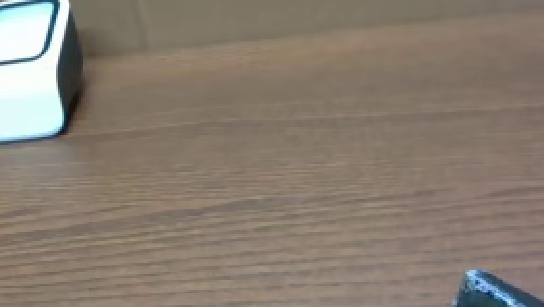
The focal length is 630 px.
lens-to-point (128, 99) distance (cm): 55
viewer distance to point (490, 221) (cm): 38
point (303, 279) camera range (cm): 36
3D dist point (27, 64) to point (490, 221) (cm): 35
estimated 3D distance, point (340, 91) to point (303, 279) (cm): 21
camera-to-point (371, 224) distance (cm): 39
